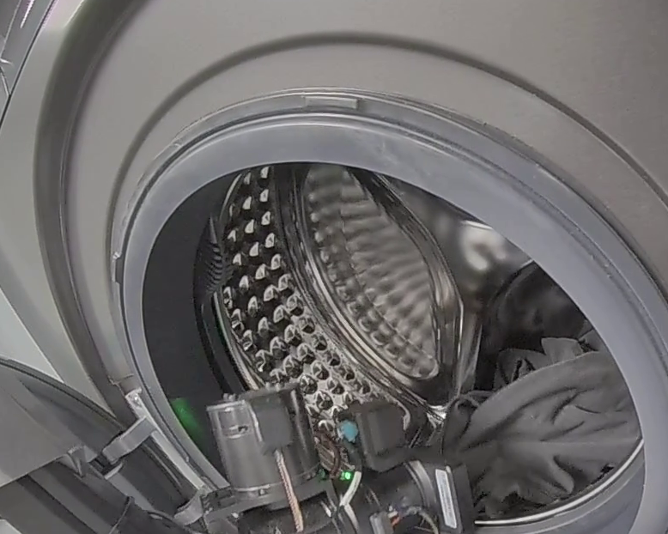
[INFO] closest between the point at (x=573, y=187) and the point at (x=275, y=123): the point at (x=573, y=187)
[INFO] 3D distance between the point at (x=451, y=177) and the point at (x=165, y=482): 0.32 m
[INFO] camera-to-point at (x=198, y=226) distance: 0.25 m
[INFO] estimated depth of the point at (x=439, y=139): 0.13 m
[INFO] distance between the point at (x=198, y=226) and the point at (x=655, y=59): 0.22 m
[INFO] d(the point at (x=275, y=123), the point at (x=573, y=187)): 0.10 m
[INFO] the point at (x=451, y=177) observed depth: 0.13 m
